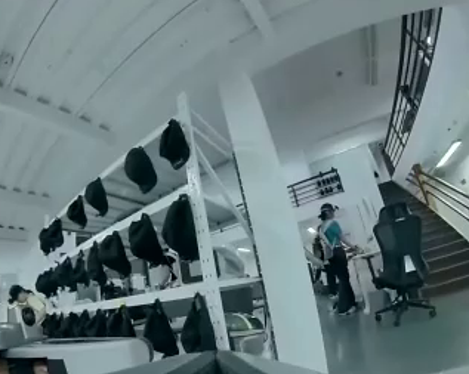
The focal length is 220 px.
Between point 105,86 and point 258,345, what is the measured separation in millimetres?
2385

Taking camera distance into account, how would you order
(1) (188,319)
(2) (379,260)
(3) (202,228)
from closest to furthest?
1. (1) (188,319)
2. (3) (202,228)
3. (2) (379,260)

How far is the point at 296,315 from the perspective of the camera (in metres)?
1.06

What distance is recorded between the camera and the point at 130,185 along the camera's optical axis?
1566 mm

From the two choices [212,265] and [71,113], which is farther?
[71,113]

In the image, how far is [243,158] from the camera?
1.46 metres

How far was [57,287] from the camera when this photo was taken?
4.590ft

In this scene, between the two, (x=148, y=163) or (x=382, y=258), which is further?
(x=382, y=258)

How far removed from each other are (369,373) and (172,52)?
278.4 centimetres

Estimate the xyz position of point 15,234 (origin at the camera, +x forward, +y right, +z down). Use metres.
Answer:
(3.516, -4.729, 0.748)

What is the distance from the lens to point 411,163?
167.72 inches

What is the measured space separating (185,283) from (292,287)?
1.922 feet

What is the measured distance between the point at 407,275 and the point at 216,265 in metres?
1.94

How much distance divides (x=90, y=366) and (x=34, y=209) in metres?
4.65

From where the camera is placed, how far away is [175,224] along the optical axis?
851 mm

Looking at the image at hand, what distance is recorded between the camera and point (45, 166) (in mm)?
2486

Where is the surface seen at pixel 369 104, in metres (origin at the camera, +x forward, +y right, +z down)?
(6.198, 3.914, -2.567)

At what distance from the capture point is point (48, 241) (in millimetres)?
1596

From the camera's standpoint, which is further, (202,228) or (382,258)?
(382,258)

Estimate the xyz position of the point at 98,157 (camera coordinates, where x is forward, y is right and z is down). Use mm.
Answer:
(2650, -1734, -448)

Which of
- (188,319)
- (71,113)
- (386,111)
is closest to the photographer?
(188,319)

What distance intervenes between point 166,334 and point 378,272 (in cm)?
230.5

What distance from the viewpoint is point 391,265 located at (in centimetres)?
189.3
